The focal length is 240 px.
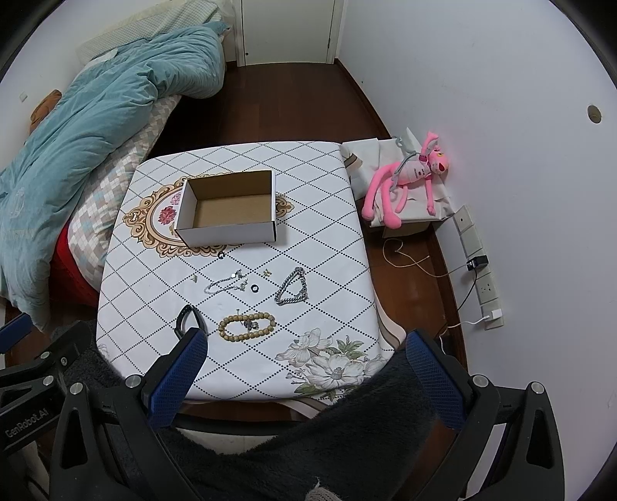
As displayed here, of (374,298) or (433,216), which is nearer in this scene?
(374,298)

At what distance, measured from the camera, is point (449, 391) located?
6.6cm

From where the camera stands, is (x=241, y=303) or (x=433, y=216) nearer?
(x=241, y=303)

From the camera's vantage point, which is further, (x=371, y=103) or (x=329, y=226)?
(x=371, y=103)

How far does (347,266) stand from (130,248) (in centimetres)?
46.2

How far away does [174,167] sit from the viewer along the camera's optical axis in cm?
50.7

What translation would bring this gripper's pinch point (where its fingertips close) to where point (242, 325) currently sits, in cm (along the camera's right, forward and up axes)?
(-10.9, 24.9, -7.1)

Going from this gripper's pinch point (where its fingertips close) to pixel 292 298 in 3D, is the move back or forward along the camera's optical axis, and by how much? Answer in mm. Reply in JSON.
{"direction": "forward", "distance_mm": 271}

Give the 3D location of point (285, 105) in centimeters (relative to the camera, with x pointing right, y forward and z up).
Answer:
(-14.5, 132.9, 103.5)

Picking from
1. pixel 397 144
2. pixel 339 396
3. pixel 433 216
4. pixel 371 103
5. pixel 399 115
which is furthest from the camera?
pixel 371 103

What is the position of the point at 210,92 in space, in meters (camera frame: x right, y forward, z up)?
(-0.538, 0.999, 0.945)

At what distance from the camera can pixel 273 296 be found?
403 mm

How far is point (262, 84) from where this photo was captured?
4.793ft

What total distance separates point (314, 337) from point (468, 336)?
2.284 feet

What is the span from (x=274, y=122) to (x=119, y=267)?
1222 millimetres

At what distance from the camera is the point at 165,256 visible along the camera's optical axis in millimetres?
415

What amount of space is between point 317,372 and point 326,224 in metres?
0.276

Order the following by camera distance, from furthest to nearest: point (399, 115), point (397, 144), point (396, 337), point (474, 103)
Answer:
point (399, 115) → point (397, 144) → point (474, 103) → point (396, 337)

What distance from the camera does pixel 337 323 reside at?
392 mm

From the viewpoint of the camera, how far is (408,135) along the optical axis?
84.7cm

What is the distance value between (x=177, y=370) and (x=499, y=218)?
2.642ft

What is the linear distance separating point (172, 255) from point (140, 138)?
48.9cm

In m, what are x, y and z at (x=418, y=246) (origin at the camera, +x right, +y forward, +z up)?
(0.487, 0.962, 0.069)

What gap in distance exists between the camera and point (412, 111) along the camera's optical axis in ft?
2.874

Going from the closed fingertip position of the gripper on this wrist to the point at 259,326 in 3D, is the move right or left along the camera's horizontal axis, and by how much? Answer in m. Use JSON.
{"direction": "left", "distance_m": 0.080}

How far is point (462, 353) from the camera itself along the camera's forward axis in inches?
28.82

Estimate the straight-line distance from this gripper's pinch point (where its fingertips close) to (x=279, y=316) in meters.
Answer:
0.271
